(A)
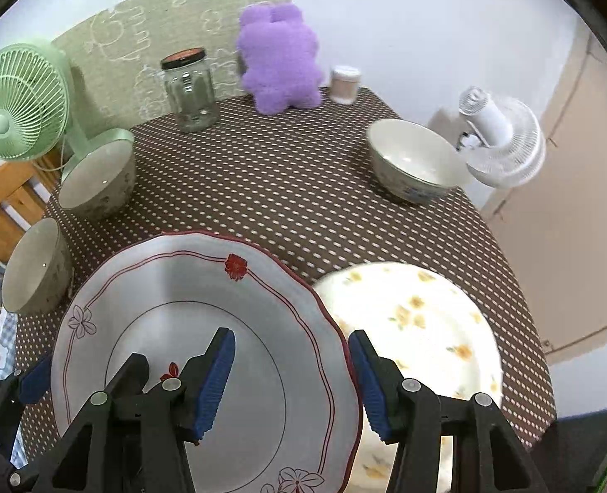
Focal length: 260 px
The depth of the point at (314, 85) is 38.0 cm.
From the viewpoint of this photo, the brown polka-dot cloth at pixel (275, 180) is 31.4 cm away.
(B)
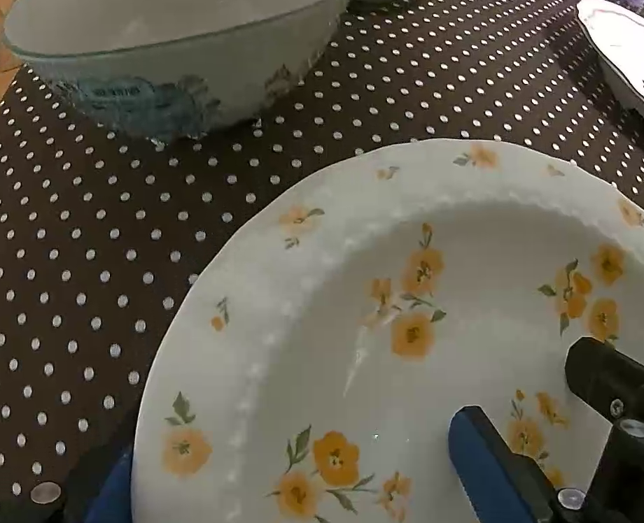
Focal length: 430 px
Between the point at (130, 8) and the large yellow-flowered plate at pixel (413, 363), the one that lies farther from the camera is the point at (130, 8).
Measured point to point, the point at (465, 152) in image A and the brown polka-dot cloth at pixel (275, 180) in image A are 55.2 cm apart.
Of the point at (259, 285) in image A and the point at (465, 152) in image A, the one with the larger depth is the point at (465, 152) in image A.
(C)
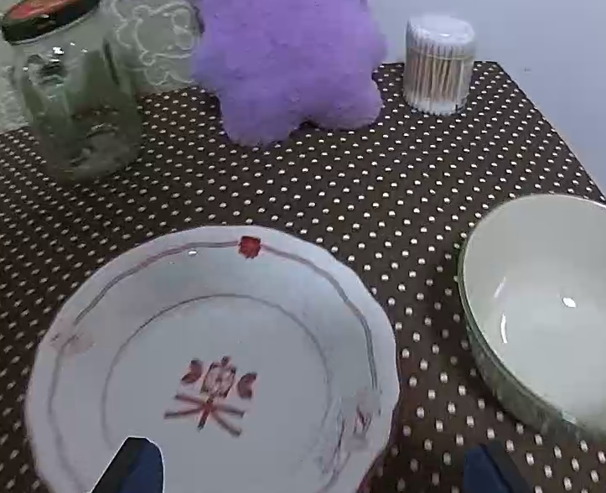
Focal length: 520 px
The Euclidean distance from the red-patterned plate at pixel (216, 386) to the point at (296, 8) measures 24.3 cm.
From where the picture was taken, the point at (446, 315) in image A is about 18.8 cm away.
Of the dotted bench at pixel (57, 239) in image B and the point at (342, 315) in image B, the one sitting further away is the dotted bench at pixel (57, 239) in image B.
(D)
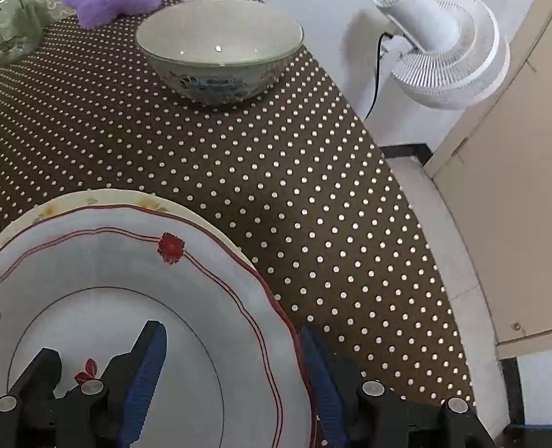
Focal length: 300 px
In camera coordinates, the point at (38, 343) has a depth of 10.5 cm.
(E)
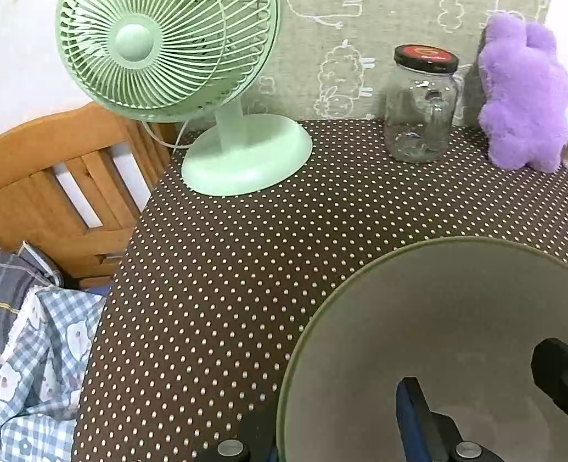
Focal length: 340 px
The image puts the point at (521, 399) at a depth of 10.9 cm.
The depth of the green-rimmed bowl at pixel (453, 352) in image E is 11.7 cm.
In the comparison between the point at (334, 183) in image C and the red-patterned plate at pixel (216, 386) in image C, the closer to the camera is the red-patterned plate at pixel (216, 386) in image C.
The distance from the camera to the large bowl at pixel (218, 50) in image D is 23.4 cm.
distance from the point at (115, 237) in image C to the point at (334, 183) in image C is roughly 15.0 cm
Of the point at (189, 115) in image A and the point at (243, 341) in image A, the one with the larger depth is the point at (189, 115) in image A.
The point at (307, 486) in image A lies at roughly 7.3 cm from the camera.
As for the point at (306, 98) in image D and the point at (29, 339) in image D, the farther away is the point at (306, 98) in image D.
